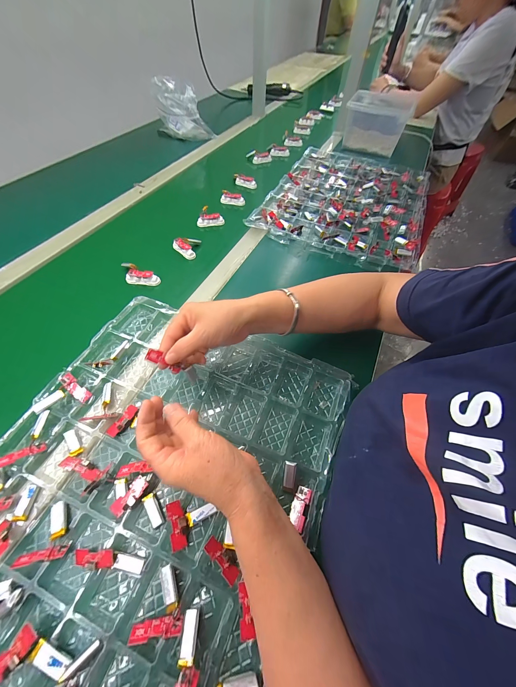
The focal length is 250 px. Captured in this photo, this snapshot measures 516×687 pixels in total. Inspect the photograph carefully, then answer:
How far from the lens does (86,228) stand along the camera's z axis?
0.538 meters

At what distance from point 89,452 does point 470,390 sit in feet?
1.332

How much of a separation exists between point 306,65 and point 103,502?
2.202 metres

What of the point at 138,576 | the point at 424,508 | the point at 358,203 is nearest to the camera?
the point at 424,508

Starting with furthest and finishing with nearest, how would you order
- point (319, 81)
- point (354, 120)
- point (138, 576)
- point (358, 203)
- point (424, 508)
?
point (319, 81)
point (354, 120)
point (358, 203)
point (138, 576)
point (424, 508)

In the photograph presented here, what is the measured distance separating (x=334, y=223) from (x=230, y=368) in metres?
0.443

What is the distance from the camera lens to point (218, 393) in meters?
0.366

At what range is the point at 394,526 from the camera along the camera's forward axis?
199 millimetres

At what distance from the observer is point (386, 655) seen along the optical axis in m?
0.163

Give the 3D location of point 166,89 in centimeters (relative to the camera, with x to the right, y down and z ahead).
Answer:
(-26.8, -74.7, 74.2)

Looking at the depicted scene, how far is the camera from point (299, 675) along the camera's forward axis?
176 millimetres

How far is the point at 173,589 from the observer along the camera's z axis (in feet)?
0.785

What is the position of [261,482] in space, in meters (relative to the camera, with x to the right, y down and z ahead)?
(0.003, 0.130, 0.236)

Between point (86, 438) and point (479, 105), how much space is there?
1758 mm

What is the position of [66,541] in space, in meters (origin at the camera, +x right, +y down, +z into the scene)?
(-0.198, 0.206, 0.262)

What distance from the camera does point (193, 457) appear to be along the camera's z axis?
22.0cm

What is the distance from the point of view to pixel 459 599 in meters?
0.150

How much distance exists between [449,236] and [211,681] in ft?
8.309

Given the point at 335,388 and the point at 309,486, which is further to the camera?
the point at 335,388

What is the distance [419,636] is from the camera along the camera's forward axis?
15.3 cm

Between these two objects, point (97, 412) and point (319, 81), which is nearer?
point (97, 412)

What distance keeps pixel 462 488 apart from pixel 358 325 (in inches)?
9.61

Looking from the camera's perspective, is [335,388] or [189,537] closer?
[189,537]
